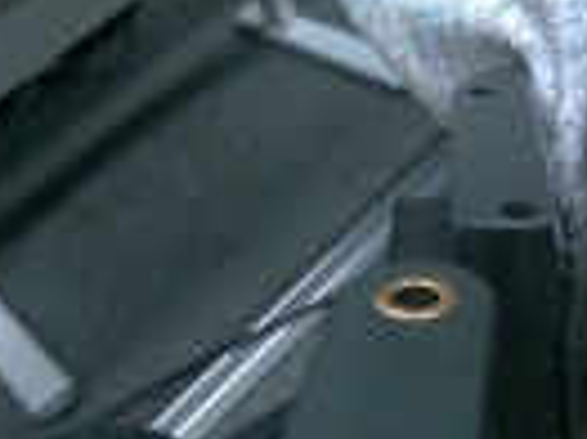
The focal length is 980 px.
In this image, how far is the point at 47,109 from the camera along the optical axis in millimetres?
2100

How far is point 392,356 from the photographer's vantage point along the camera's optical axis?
69 millimetres

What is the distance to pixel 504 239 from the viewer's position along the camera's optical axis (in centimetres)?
8.1

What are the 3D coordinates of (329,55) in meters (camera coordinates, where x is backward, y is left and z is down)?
(-1.814, -0.070, -0.303)

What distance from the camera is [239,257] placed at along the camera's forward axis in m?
1.58

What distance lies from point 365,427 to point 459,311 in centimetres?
1.4

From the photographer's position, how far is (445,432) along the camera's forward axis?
6.1 centimetres

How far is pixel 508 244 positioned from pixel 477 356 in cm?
1.6

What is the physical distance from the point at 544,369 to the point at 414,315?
0.061ft

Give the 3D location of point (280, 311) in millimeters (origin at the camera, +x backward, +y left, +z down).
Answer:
(-1466, 13, 133)

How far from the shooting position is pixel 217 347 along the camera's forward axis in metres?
1.47

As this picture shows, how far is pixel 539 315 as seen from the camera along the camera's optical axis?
0.272 ft

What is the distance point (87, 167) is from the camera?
1903 mm

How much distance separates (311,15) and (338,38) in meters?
0.15

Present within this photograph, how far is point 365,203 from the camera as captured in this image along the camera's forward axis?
154.9cm

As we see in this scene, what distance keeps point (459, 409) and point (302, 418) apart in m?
0.01

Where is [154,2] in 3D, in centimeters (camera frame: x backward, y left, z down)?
(-226.7, 30.1, -49.0)

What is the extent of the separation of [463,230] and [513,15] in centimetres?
3.9
